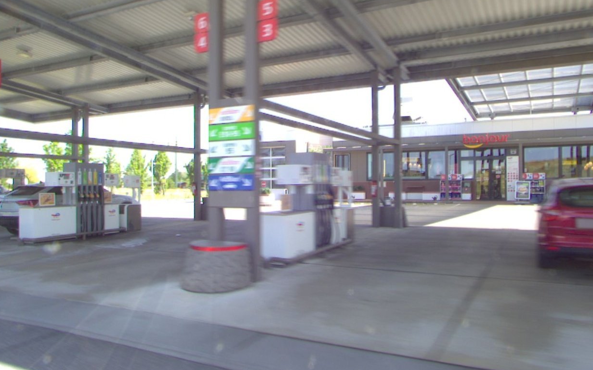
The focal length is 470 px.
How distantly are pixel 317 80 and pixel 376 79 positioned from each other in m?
2.96

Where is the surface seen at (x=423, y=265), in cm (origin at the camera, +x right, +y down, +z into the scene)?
(226, 138, 845)

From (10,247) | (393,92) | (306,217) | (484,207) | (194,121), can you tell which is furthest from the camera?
(484,207)

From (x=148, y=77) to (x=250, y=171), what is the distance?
1196cm

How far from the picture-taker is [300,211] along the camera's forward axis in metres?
9.15

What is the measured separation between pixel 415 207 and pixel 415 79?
33.7 feet

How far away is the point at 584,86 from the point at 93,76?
21.5m

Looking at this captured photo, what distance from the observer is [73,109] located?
2109 centimetres

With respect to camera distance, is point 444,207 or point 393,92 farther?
point 444,207

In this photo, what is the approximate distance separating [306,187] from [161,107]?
42.6 feet

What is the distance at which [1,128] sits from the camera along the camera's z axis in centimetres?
1061

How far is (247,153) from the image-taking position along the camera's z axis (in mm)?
7191

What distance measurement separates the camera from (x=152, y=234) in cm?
1358

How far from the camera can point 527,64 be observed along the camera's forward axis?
45.4 ft

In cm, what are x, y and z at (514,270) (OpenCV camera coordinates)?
(361, 136, 791)

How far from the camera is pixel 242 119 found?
7.23 metres

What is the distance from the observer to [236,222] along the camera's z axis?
17.0 meters

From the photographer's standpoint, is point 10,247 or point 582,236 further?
point 10,247

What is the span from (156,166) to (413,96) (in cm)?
3554

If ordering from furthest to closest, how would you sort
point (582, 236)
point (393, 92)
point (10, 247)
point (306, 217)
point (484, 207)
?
point (484, 207)
point (393, 92)
point (10, 247)
point (306, 217)
point (582, 236)

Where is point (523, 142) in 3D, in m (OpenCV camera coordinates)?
(11.57, -2.09, 24.31)

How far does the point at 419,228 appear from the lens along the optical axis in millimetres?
14238

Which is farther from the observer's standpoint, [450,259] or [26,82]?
[26,82]
